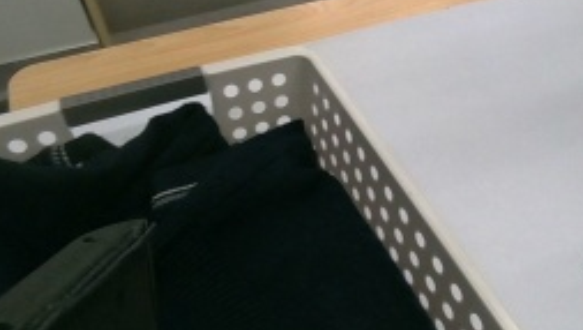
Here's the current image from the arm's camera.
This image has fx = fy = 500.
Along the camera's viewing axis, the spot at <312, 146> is twelve inches out.
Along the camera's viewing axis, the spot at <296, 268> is ten inches out.
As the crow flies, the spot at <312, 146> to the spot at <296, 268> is three inches.
